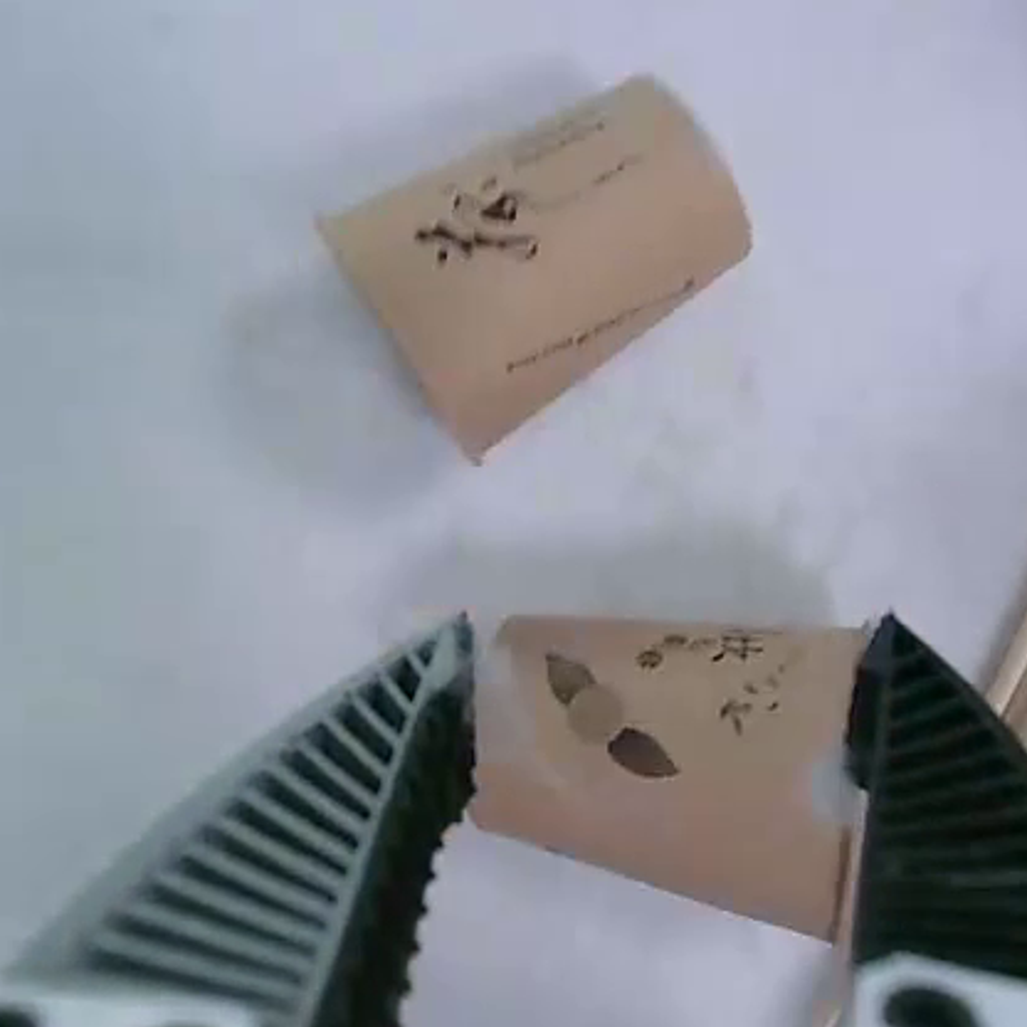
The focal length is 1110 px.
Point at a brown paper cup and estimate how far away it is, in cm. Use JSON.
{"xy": [660, 754], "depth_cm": 22.1}
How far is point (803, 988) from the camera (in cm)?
28.5
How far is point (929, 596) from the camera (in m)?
0.284
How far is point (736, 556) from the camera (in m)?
0.290
